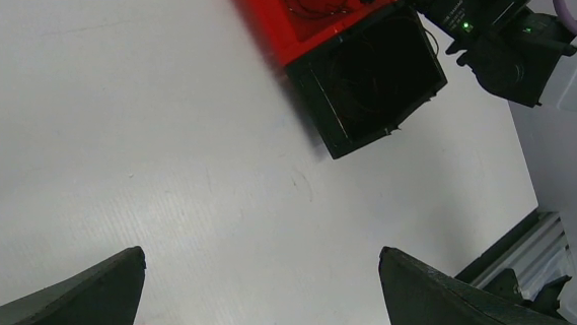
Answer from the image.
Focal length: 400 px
Q1. Planning a pinch grasp on the black open-top plastic bin at pixel x=365, y=79: how wide is it in m? Answer in JSON.
A1. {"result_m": 0.120}

Q2. the depth at the red open-top plastic bin at pixel x=293, y=34 in m? Answer in JSON.
A2. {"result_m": 0.430}

Q3. Give the depth of the black open-top plastic bin at pixel x=365, y=79 relative to the camera. Use m. Answer in JSON.
A3. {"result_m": 0.524}

